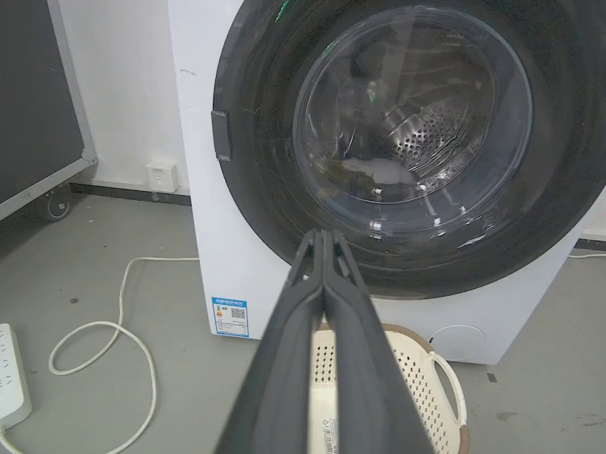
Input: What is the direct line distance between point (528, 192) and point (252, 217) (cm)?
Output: I'd say 37.5 cm.
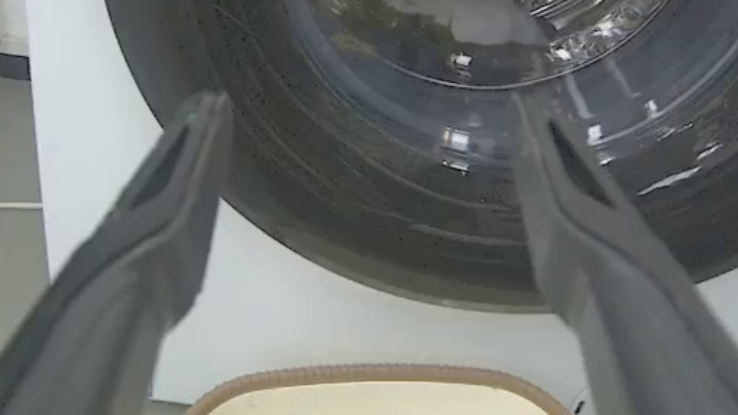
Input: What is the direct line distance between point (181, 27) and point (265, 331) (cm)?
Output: I'd say 28.3 cm.
